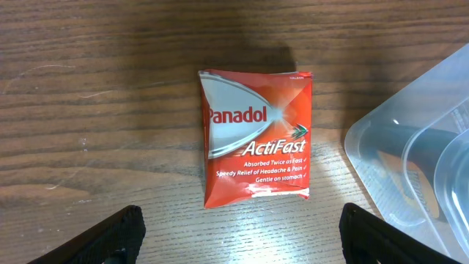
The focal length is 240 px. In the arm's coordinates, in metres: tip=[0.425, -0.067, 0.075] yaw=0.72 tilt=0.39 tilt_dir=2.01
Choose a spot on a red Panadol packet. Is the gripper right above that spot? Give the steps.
Red Panadol packet: at (256, 136)
Spot straight below the gripper: (225, 182)
Error right in the image ≈ 0.019 m
Error up in the image ≈ 0.027 m
Image right, in the arm's axes = (cos(yaw), sin(yaw)) = (cos(0.72), sin(0.72)) = (0.752, 0.659)
Image up, in the arm's axes = (-sin(yaw), cos(yaw)) = (-0.659, 0.752)
Move = error right × image right + error up × image up = 0.019 × (0.752, 0.659) + 0.027 × (-0.659, 0.752) = (-0.004, 0.033) m
Goal = tip + move = (0.425, -0.067) + (-0.004, 0.033) = (0.421, -0.034) m
Distance to move = √((-0.004)² + 0.033²) = 0.033 m
Lined up (within 0.02 m)? 0.033 ≥ 0.02, so no
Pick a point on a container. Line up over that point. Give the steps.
Container: at (410, 147)
Spot straight below the gripper: (225, 182)
Error right in the image ≈ 0.154 m
Error up in the image ≈ 0.015 m
Image right, in the arm's axes = (cos(yaw), sin(yaw)) = (cos(0.72), sin(0.72)) = (0.752, 0.659)
Image up, in the arm's axes = (-sin(yaw), cos(yaw)) = (-0.659, 0.752)
Move = error right × image right + error up × image up = 0.154 × (0.752, 0.659) + 0.015 × (-0.659, 0.752) = (0.106, 0.113) m
Goal = tip + move = (0.425, -0.067) + (0.106, 0.113) = (0.531, 0.046) m
Distance to move = √(0.106² + 0.113²) = 0.155 m
Lined up already (within 0.02 m)? 0.155 ≥ 0.02, so no
